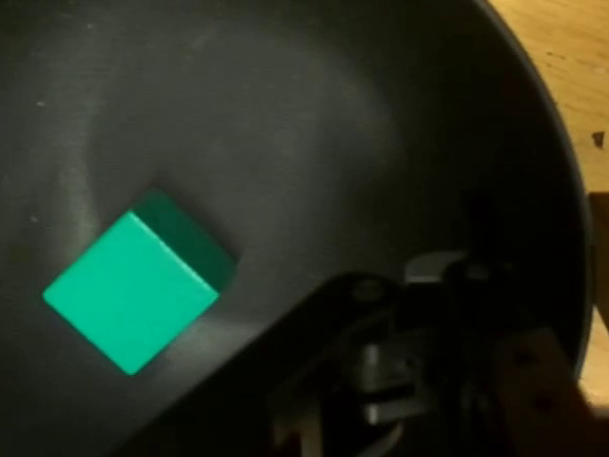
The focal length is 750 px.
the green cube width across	3.8 cm
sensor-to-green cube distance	18.5 cm
